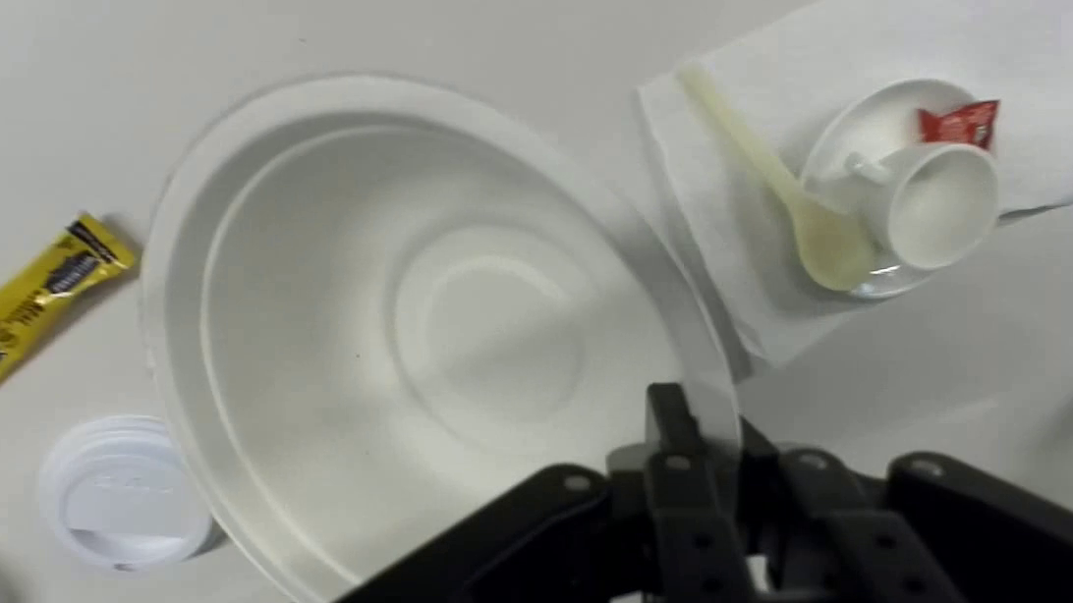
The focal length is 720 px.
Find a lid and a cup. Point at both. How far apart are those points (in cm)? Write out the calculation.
Lid: at (128, 517), depth ≈ 37.3 cm
Cup: at (931, 200), depth ≈ 36.9 cm
Offset across the image ≈ 44.4 cm
Depth offset = 37.3 - 36.9 = 0.4 cm
Distance = √(offset across the image² + depth offset²) = √(44.4² + 0.4²) = 44.4 cm
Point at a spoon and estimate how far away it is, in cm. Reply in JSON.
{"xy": [830, 237], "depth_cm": 38.6}
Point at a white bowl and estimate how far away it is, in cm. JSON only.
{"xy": [424, 310], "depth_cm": 20.7}
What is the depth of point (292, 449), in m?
0.214
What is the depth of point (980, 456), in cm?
51.8
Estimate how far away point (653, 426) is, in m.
0.156
